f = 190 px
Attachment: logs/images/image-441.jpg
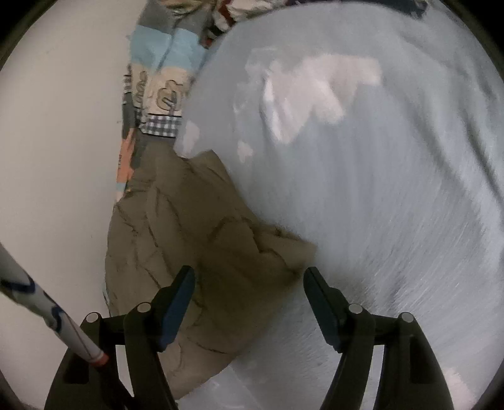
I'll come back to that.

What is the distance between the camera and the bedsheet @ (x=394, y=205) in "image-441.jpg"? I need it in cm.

Around 9.3cm.

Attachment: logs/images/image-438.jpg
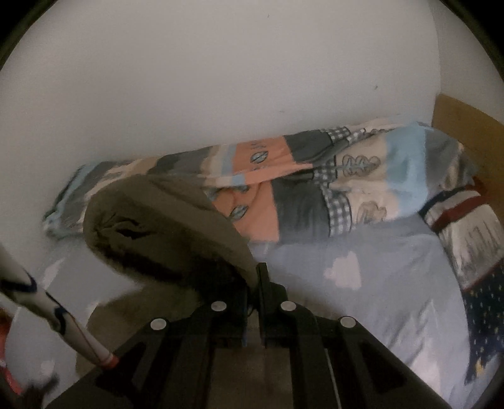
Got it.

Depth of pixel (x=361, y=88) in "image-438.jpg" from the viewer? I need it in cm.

58.7cm, roughly.

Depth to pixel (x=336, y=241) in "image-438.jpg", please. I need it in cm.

43.6cm from the camera.

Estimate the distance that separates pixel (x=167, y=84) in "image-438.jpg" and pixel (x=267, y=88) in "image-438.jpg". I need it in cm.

roughly 44.4cm

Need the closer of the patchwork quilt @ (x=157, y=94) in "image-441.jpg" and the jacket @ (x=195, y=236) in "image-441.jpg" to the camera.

The jacket, I think.

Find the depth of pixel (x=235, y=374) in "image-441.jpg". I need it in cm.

19.0cm from the camera.

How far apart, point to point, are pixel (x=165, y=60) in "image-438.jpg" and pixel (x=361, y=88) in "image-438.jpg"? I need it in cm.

Somewhere around 85.3cm.

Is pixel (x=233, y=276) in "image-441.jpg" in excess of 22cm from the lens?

no

